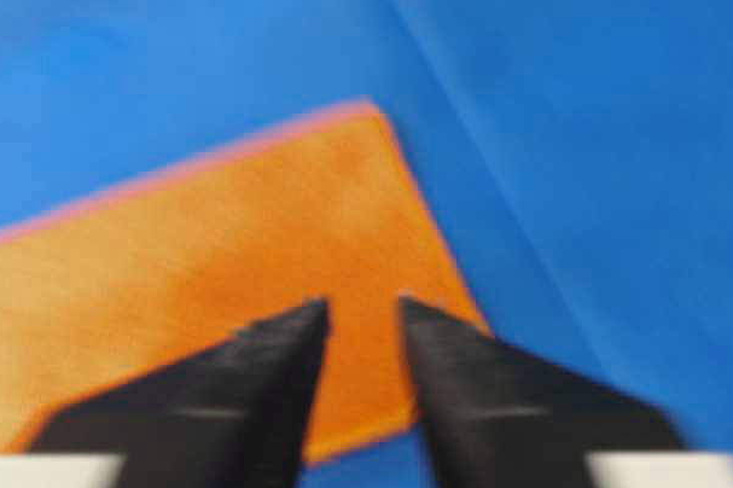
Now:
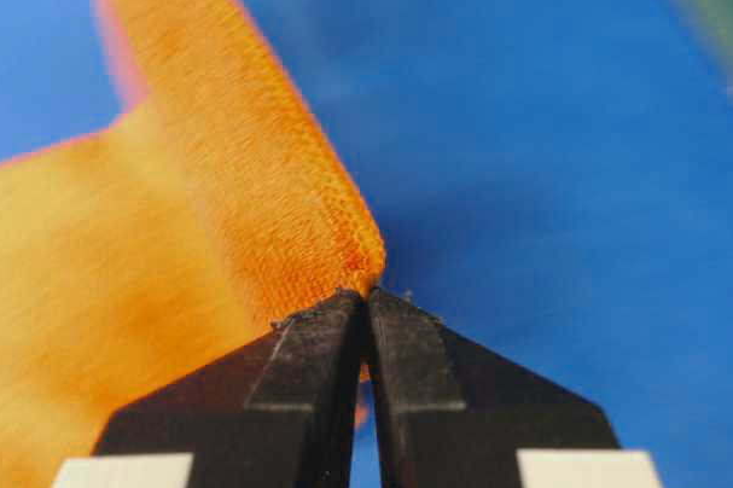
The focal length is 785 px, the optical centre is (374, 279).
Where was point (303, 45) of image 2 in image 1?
[450, 91]
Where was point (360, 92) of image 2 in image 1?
[503, 127]
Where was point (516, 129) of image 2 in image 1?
[651, 153]
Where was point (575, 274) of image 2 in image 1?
[718, 278]
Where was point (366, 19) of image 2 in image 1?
[505, 67]
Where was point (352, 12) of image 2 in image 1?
[492, 62]
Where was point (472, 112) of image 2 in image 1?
[608, 140]
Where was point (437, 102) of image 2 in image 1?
[575, 132]
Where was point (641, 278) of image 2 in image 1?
out of view
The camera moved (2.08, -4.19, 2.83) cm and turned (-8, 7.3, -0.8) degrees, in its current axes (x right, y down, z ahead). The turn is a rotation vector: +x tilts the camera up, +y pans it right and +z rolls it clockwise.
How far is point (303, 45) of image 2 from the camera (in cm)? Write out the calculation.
Match in image 1: (450, 91)
Lens distortion: small
Corrected for the turn = (450, 91) rotated by (8, -7.3, 0.8) degrees = (354, -28)
Disparity in y = -28 - 45 = -73 px
Pixels from centre = -28 - 279 = -307 px
Depth = (focal length × move down - pixels from centre × move ahead) / disparity = (785 × (-4.19) - (-307) × 2.83) / (-73) = (-3289.15 - (-868.81)) / (-73) = -2420.34 / (-73) = 33.2 cm
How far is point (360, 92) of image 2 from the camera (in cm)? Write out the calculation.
Match in image 1: (503, 127)
Lens distortion: small
Corrected for the turn = (503, 127) rotated by (8, -7.3, 0.8) degrees = (408, 13)
Disparity in y = 13 - 92 = -79 px
Pixels from centre = 13 - 279 = -266 px
Depth = (focal length × move down - pixels from centre × move ahead) / disparity = (785 × (-4.19) - (-266) × 2.83) / (-79) = (-3289.15 - (-752.78)) / (-79) = -2536.37 / (-79) = 32.1 cm
